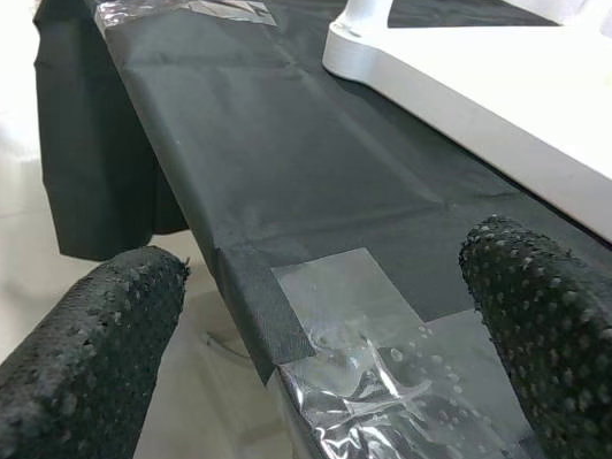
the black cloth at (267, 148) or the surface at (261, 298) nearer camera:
the surface at (261, 298)
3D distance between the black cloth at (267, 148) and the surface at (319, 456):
17.7 centimeters
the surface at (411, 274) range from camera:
22.2 centimeters
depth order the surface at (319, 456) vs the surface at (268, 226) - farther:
the surface at (268, 226)
